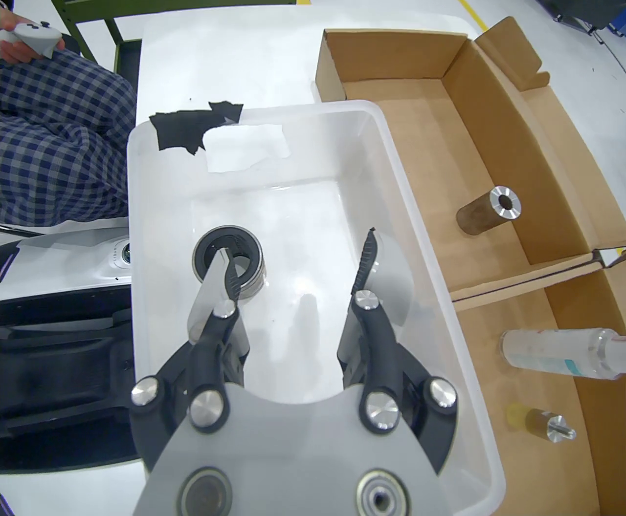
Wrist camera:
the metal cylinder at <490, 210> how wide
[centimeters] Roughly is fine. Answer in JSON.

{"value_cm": 4}

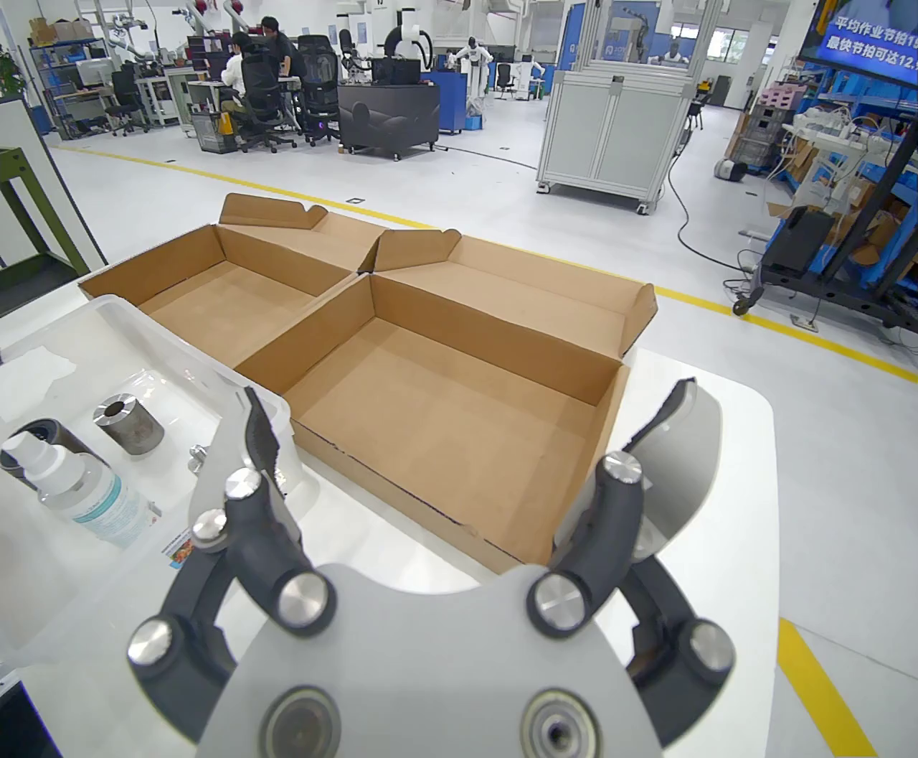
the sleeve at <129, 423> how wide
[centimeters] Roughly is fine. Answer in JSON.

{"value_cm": 4}

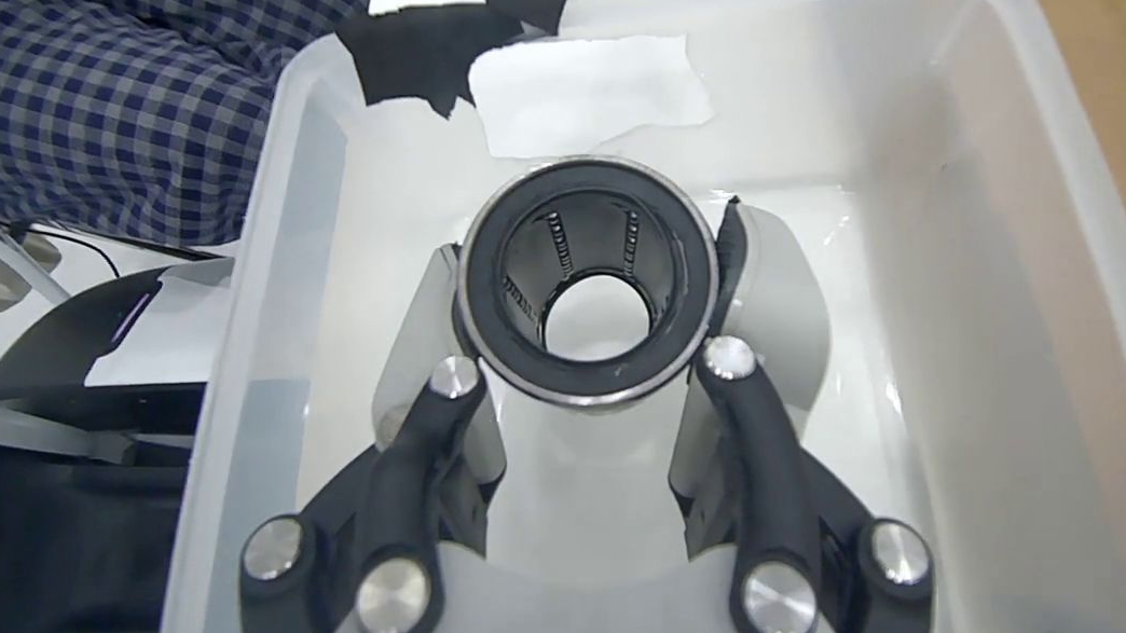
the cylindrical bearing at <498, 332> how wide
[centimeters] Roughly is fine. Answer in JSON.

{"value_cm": 5}

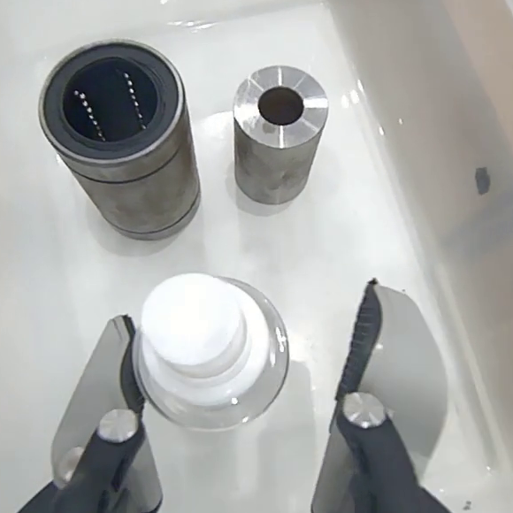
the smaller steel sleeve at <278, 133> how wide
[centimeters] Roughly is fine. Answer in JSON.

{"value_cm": 4}

